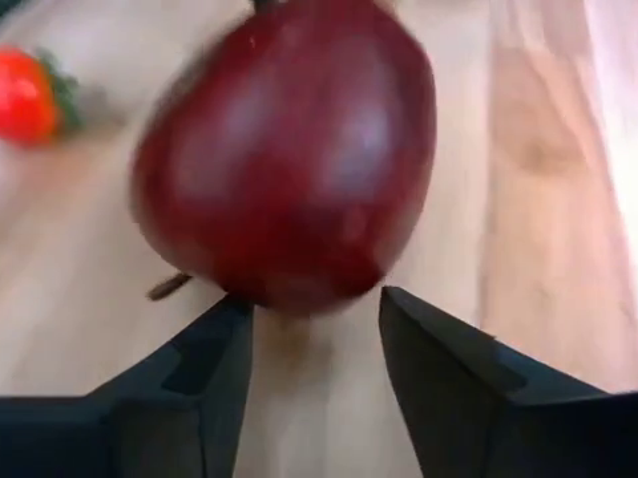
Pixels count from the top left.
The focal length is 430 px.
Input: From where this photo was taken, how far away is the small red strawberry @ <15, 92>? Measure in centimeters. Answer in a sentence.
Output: The small red strawberry @ <15, 92> is at a depth of 13.6 cm.
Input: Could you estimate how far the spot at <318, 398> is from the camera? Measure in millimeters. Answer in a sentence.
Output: Measured from the camera, the spot at <318, 398> is 110 mm away.
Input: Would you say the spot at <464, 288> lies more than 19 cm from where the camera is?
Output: no
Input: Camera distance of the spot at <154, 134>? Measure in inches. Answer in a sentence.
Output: Seen from the camera, the spot at <154, 134> lies at a depth of 3.4 in.
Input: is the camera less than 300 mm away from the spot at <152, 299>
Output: yes
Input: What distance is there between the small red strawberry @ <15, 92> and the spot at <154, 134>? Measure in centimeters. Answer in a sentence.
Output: A string stretched from the small red strawberry @ <15, 92> to the spot at <154, 134> would measure 8.9 cm.
